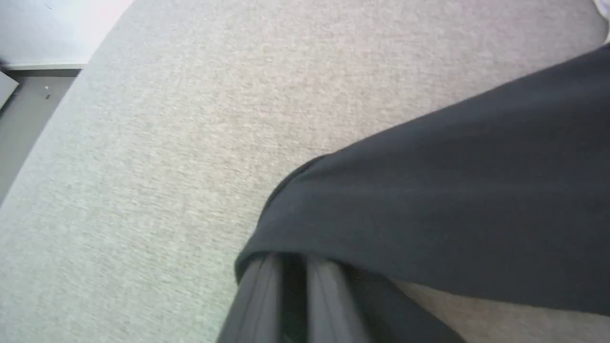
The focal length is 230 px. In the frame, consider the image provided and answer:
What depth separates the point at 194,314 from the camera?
0.113m

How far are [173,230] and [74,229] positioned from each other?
8.3 centimetres

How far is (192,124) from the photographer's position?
15.5cm

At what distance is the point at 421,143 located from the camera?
0.108m

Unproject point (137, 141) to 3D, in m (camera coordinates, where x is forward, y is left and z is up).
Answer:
(0.162, 0.115, 0.017)

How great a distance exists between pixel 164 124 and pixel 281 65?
0.090m

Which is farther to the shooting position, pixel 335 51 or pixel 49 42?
pixel 49 42

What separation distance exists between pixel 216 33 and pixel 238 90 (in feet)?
0.241

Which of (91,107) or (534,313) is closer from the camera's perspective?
(534,313)

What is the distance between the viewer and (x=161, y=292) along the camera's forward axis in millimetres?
120

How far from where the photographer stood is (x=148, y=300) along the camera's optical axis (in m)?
0.121

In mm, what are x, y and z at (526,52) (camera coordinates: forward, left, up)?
(124, -123, 63)

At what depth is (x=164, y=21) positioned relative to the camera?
22.5 cm

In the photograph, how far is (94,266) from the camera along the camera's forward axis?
13.7 centimetres

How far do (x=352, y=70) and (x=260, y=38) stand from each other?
0.080 m

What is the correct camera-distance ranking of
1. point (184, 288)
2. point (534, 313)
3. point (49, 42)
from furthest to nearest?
1. point (49, 42)
2. point (184, 288)
3. point (534, 313)

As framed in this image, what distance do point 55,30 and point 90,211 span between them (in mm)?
981

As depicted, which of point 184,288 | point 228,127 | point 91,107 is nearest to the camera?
point 184,288

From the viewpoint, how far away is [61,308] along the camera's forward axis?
13.5 centimetres

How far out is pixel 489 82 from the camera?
0.392 feet

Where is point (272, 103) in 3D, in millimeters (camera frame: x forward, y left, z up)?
(145, 19, 39)

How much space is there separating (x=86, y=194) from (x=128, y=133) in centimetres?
5.0

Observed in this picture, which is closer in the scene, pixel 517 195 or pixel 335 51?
pixel 517 195
